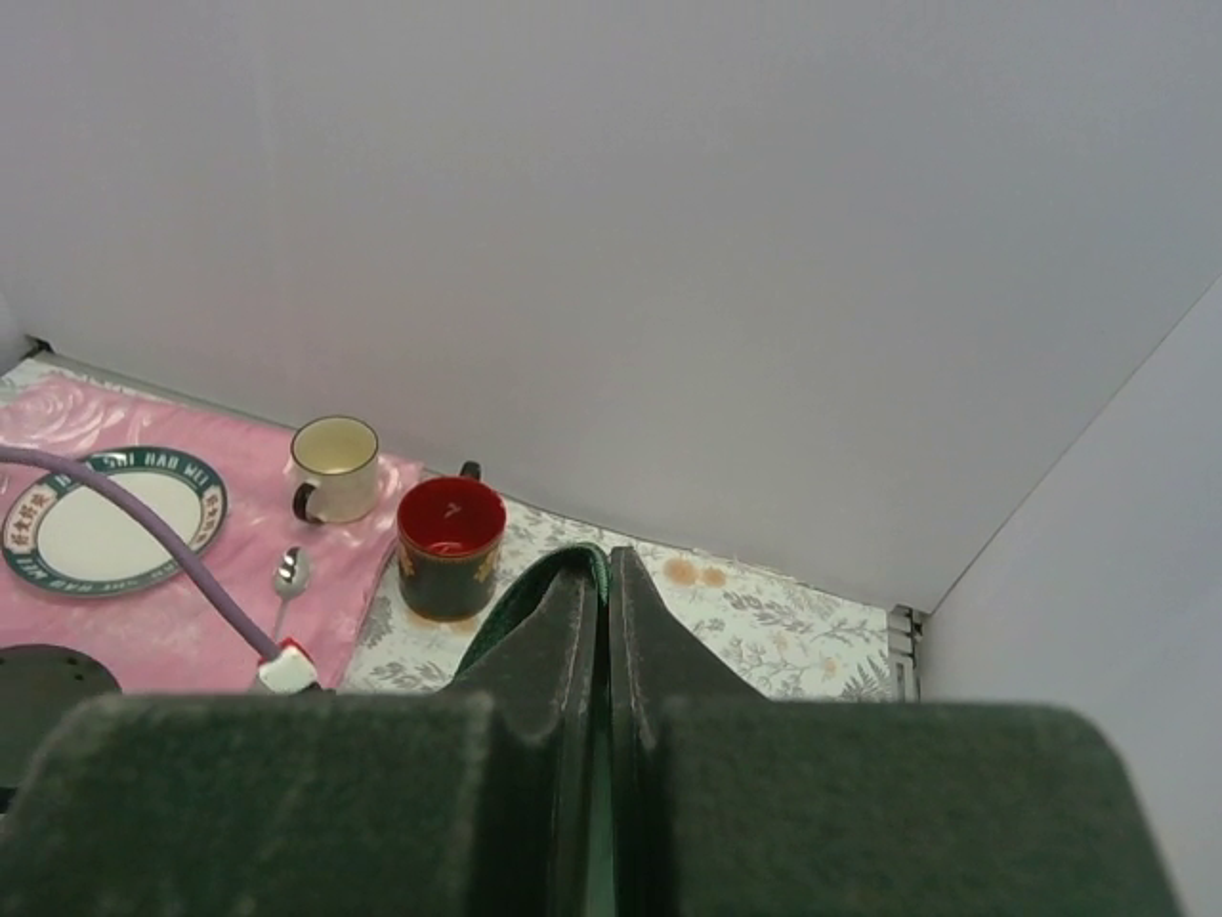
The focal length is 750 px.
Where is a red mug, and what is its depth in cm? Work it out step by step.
Position in the image: (451, 516)
Endpoints: (451, 476), (451, 619)
Size in the image = 619 - 476 = 143 px
Actual size ≈ 14.6 cm
Distance = focal length × actual size / size in the image = 750 × 14.6 / 143 = 76.6 cm
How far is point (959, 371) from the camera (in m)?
0.691
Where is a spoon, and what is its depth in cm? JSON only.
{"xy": [291, 577], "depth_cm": 75.5}
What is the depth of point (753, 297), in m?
0.692
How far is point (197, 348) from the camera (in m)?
0.900
